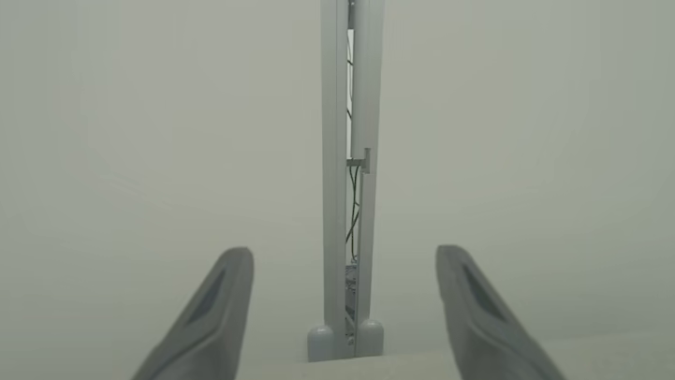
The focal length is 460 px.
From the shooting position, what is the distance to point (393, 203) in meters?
0.68

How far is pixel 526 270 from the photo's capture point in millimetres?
718

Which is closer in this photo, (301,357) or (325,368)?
(325,368)

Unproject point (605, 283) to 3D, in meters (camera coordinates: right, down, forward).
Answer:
(0.446, 0.155, 0.737)

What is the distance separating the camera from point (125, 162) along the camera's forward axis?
0.61 metres

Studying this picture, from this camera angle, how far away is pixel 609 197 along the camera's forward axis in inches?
27.90

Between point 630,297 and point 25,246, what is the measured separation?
3.063 feet

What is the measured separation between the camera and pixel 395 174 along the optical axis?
66.9cm

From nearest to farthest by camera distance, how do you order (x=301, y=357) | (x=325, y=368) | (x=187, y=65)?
(x=325, y=368), (x=187, y=65), (x=301, y=357)

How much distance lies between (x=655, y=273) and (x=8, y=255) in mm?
991

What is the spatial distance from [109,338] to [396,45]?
580 millimetres

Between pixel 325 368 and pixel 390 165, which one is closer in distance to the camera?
pixel 325 368

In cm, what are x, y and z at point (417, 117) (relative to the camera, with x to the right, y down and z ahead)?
(11.3, -10.2, 65.8)

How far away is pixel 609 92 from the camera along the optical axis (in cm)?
67.8

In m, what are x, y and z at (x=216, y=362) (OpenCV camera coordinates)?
(-0.021, 0.030, 0.077)

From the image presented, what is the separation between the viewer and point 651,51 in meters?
0.67

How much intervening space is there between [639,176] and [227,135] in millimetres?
630

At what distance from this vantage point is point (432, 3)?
633 mm

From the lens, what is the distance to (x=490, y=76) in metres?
0.66

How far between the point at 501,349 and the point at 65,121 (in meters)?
0.65

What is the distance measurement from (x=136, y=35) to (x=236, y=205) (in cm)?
24.7

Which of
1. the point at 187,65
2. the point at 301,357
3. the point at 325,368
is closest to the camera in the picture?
the point at 325,368
